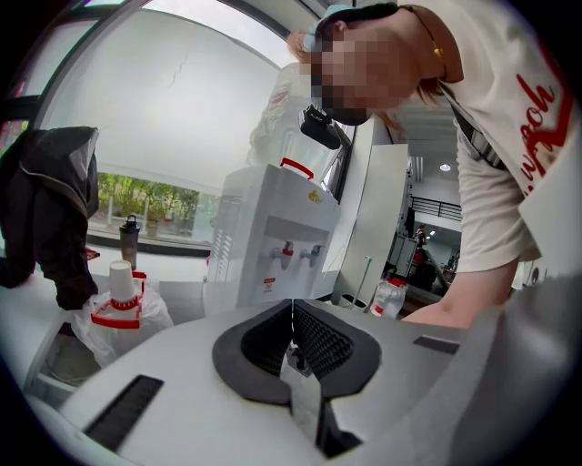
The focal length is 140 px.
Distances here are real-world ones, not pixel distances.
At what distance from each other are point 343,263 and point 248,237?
139.2 cm

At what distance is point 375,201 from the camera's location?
126.9 cm

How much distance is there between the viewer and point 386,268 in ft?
3.831

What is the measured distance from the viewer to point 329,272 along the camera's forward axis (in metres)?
1.316

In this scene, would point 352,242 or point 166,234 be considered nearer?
point 166,234

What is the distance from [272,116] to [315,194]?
0.255 metres

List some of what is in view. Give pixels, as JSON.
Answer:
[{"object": "water dispenser", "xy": [264, 227]}]

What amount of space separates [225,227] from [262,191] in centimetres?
16.9

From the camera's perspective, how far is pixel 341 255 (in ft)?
4.741

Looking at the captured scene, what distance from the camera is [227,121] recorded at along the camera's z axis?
721 mm

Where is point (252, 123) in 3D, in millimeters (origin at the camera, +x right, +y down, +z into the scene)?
(-287, -812, 830)

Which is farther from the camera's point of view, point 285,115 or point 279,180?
point 285,115

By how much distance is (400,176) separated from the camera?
1094 millimetres

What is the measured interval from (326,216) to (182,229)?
2.836 feet

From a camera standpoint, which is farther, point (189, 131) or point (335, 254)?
point (335, 254)

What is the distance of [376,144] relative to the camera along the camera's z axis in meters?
1.458

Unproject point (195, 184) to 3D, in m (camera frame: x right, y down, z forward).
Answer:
(-0.591, -0.304, 0.723)

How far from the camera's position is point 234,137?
2.587ft
